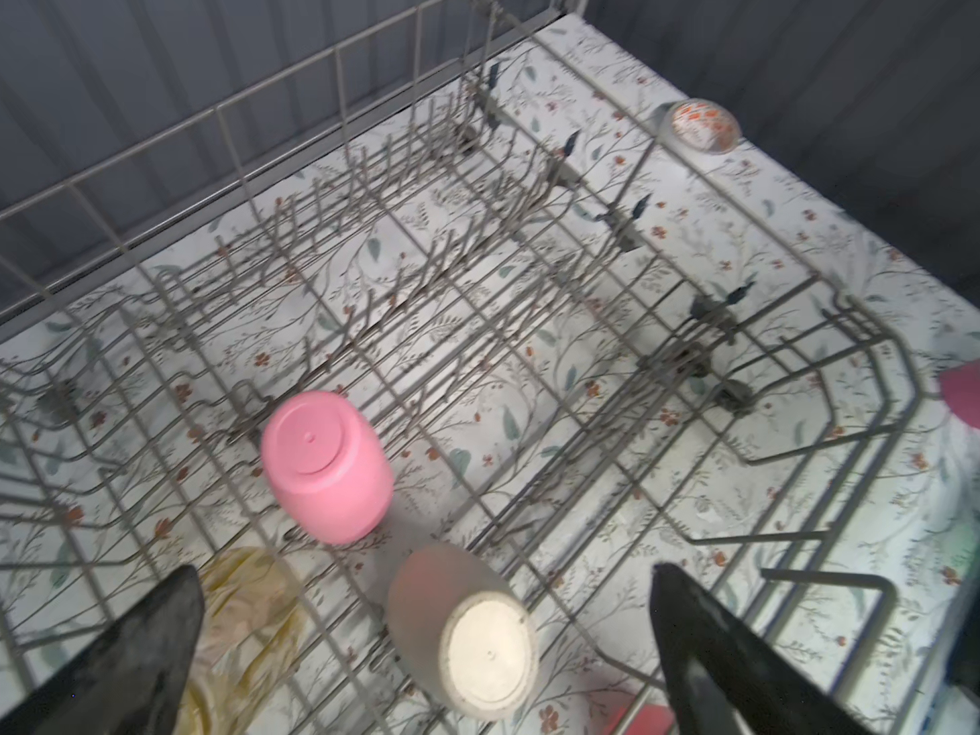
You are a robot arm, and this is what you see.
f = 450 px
1. Discarding the one that sits higher in the picture, which of the beige cup @ column 462, row 632 or the pink cup @ column 328, row 471 is kept?
The beige cup.
2. Pushing a blind up over this picture from the bottom, which disappears first: the pink cup @ column 328, row 471 or the beige cup @ column 462, row 632?
The beige cup.
